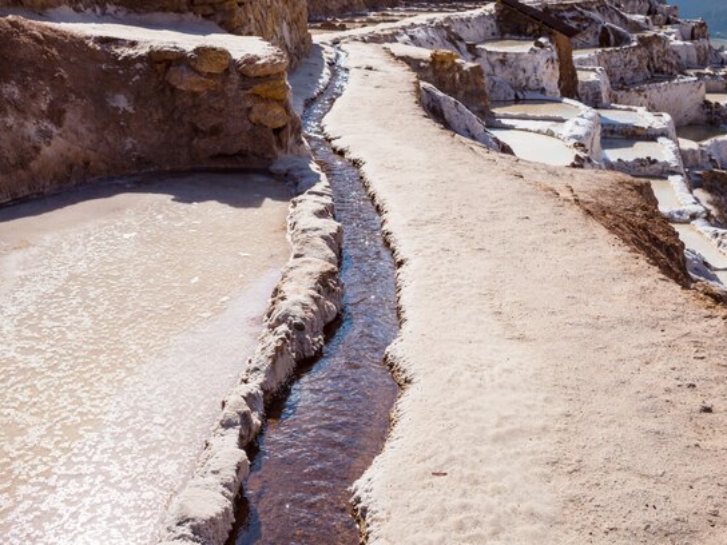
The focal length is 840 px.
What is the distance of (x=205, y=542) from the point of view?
10.9 feet

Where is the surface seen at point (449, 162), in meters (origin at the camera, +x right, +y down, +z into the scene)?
(0.82, -1.05, 7.99)

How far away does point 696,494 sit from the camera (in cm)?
342

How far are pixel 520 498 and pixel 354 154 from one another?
18.4 feet

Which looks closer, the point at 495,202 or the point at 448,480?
the point at 448,480

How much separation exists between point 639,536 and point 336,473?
136 centimetres

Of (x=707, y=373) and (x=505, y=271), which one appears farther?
(x=505, y=271)

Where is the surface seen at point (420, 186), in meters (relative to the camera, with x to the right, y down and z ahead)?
(0.50, -0.75, 7.37)

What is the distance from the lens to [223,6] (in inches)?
421

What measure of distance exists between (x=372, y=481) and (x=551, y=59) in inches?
591

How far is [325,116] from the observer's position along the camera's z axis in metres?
10.4

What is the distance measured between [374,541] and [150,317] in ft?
7.65

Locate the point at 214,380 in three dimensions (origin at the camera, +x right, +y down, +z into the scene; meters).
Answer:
(-0.79, 0.57, 4.48)

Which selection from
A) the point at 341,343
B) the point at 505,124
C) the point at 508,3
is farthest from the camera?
the point at 508,3

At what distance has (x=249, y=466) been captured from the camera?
3871mm

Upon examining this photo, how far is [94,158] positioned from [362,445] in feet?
15.8

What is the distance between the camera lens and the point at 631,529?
3245 millimetres

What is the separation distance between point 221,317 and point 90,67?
4.06 metres

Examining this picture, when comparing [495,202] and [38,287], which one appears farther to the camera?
[495,202]

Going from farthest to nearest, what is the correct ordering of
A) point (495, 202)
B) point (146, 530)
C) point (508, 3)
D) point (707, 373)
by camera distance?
point (508, 3) → point (495, 202) → point (707, 373) → point (146, 530)

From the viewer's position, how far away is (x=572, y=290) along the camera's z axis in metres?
5.25

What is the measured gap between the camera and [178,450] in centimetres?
390

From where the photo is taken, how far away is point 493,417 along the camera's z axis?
402 centimetres
